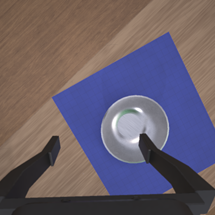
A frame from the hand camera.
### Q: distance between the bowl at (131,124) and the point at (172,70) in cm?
16.1 cm

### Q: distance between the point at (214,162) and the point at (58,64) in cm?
108.4 cm

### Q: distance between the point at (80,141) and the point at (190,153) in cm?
27.8 cm

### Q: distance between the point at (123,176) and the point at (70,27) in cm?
112.4 cm

